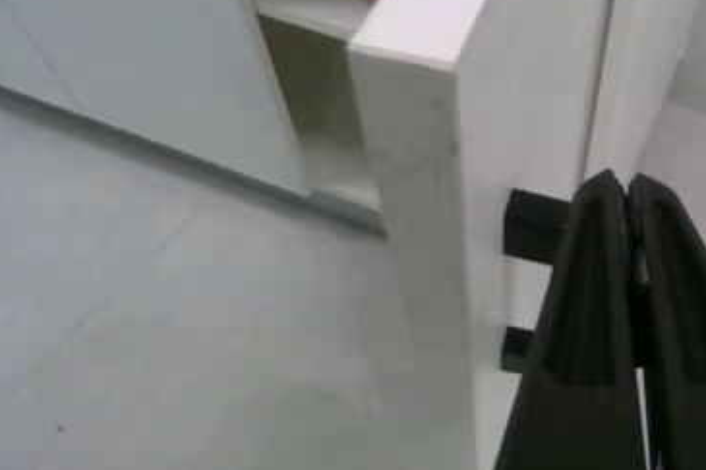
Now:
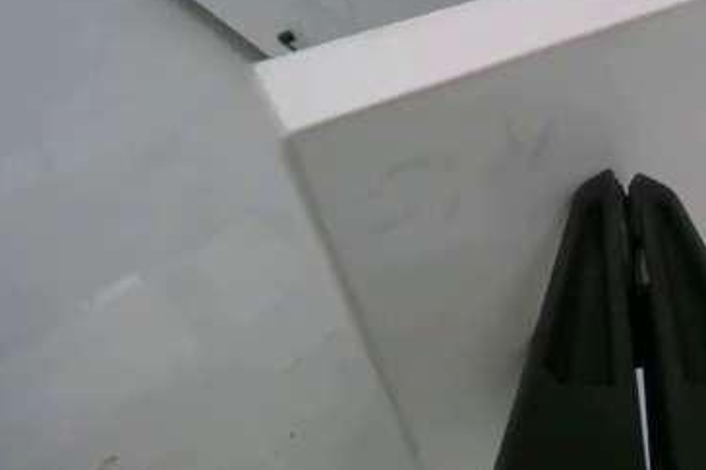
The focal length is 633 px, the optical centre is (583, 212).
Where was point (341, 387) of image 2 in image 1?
[107, 367]
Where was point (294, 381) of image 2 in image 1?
[49, 378]
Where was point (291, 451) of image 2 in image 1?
[65, 442]
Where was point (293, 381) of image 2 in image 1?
[47, 379]
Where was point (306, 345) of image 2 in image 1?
[53, 340]
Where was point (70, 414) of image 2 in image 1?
out of view
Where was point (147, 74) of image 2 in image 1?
out of view
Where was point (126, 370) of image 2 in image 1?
out of view
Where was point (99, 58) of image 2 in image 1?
out of view
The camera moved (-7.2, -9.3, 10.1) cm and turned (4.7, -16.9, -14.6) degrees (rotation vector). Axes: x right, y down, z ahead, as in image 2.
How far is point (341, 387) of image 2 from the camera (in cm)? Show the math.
Match in image 1: (107, 367)
Lens distortion: small
Without the rotation = (107, 367) rotated by (-4.7, 16.9, 14.6) degrees = (321, 307)
Disparity in y = 307 − 387 = -80 px
Pixels from centre = 307 − 212 = 95 px
Depth = (focal length × move down − pixels from centre × move ahead) ÷ disparity = (633 × (-9.3) − 95 × 10.1) ÷ (-80) = (-5886.9 − 959.5) ÷ (-80) = -6846.4 ÷ (-80) = 85.6 cm
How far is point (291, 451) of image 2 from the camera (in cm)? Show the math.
Match in image 1: (65, 442)
Lens distortion: small
Without the rotation = (65, 442) rotated by (-4.7, 16.9, 14.6) degrees = (275, 359)
Disparity in y = 359 − 451 = -92 px
Pixels from centre = 359 − 212 = 147 px
Depth = (focal length × move down − pixels from centre × move ahead) ÷ disparity = (633 × (-9.3) − 147 × 10.1) ÷ (-92) = (-5886.9 − 1484.7) ÷ (-92) = -7371.6 ÷ (-92) = 80.1 cm
